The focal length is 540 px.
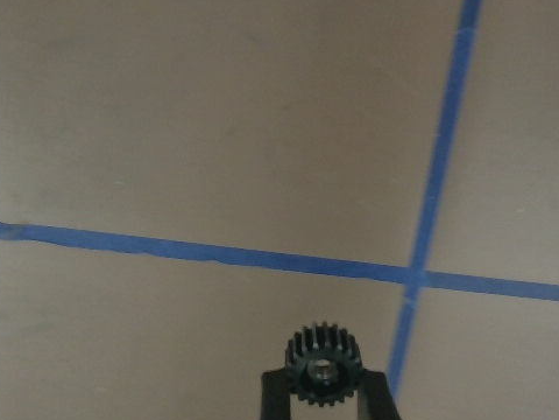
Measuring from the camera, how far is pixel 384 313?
0.316 m

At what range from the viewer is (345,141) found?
0.942 ft

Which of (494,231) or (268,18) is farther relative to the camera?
(494,231)

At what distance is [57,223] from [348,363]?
0.188 m

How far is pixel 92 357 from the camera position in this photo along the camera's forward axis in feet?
0.994

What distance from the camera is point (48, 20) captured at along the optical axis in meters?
0.256

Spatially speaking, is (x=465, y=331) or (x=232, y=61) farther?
(x=465, y=331)

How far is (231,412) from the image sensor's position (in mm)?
322

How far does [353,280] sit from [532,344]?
125 millimetres

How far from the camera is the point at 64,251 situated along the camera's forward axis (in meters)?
0.286

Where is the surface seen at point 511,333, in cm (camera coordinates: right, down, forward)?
(14.2, 7.5, 33.0)

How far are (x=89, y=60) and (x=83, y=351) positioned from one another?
0.157 m

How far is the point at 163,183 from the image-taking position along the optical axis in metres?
0.282

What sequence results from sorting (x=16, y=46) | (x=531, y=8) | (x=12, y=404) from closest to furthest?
(x=16, y=46) → (x=531, y=8) → (x=12, y=404)

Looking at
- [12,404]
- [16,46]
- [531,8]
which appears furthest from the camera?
[12,404]

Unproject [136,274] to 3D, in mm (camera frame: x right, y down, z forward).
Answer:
(-77, 35, 293)

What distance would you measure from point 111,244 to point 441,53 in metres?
0.200

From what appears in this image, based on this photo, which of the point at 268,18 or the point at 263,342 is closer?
the point at 268,18

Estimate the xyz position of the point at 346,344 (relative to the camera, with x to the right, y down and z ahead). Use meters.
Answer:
(0.019, 0.039, 0.158)

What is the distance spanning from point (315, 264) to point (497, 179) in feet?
0.370

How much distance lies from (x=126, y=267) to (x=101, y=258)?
0.014 m

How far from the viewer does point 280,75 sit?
0.900ft

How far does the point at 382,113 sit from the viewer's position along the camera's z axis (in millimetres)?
285
